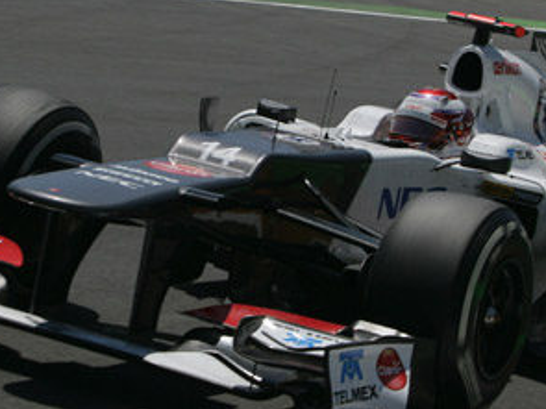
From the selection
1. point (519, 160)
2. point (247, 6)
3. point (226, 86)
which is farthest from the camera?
point (247, 6)

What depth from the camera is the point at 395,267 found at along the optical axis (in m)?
5.85

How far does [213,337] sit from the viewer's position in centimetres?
593

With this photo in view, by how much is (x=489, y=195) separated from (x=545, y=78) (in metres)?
1.38

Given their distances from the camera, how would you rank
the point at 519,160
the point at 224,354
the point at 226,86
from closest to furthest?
the point at 224,354 < the point at 519,160 < the point at 226,86

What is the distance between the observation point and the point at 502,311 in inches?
251

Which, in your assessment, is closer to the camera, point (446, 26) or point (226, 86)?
point (226, 86)

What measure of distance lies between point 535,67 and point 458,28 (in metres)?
16.4

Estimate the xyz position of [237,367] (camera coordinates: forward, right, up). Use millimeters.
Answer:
(5440, -121, -558)

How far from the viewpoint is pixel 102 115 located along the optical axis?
12.8 m

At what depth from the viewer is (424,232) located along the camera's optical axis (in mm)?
5878

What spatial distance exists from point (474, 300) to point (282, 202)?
89 centimetres

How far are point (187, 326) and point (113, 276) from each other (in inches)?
32.5

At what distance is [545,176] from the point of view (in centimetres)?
777

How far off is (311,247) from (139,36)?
11589mm

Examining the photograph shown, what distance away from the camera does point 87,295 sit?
7.42 m

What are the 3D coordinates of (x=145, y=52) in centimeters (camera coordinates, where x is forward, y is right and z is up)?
(1670, -134, 159)

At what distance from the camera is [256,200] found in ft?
20.3

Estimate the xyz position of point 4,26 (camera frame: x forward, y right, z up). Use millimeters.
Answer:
(16697, -2808, 1859)

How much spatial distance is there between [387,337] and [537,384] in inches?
63.7

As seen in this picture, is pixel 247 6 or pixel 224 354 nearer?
pixel 224 354

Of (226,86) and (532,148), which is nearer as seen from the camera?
(532,148)

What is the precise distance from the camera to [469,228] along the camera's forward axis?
5864 mm
